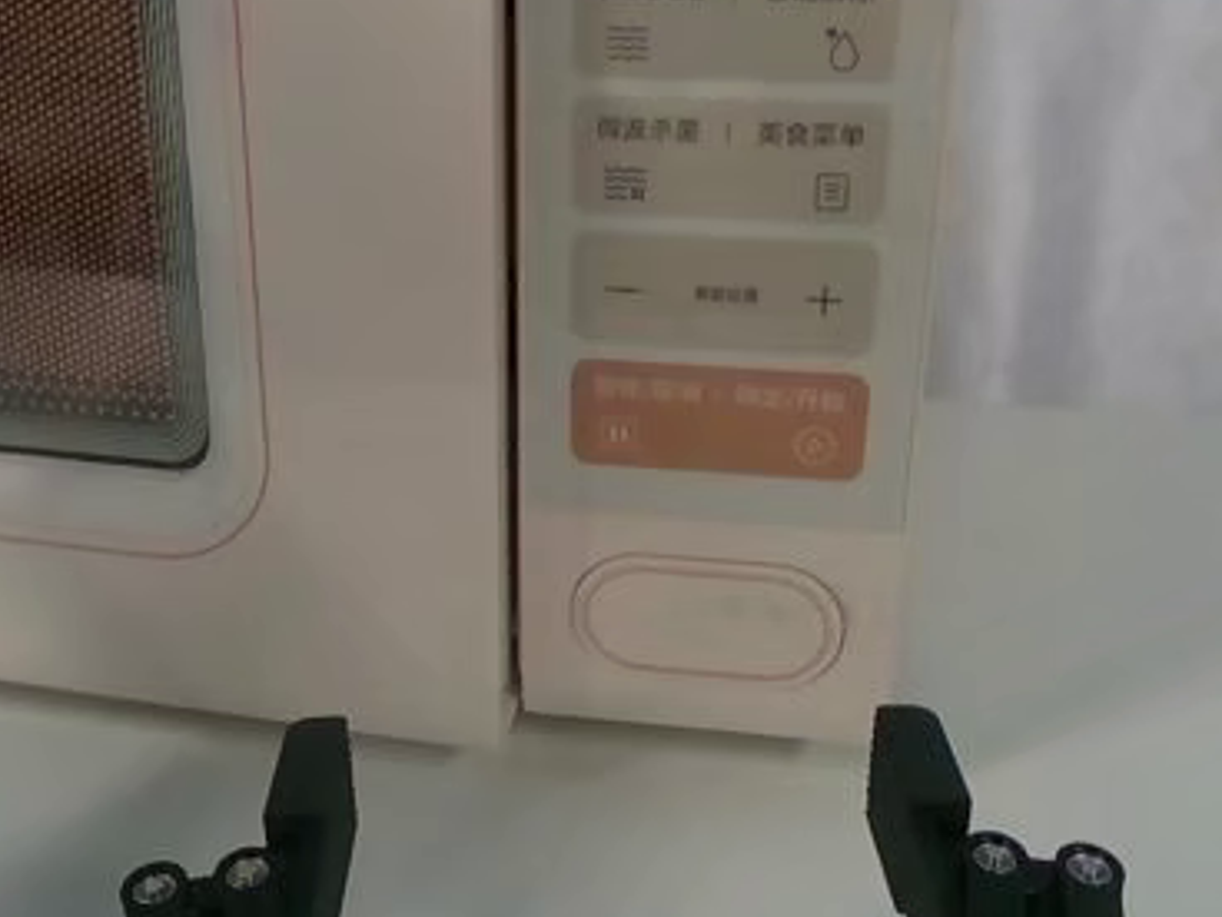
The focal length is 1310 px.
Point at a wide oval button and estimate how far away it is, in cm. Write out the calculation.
Pixel: (708, 619)
Opposite edges: (571, 606), (842, 630)
Apparent size = sqrt((842 - 571)**2 + (630 - 606)**2) = 272 px
Real size ~ 5.7 cm
Depth = focal length * real size / apparent size = 1310 * 5.7 / 272 = 27.5 cm
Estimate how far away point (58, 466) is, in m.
0.29
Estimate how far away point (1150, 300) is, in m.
0.56
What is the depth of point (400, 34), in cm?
24.9
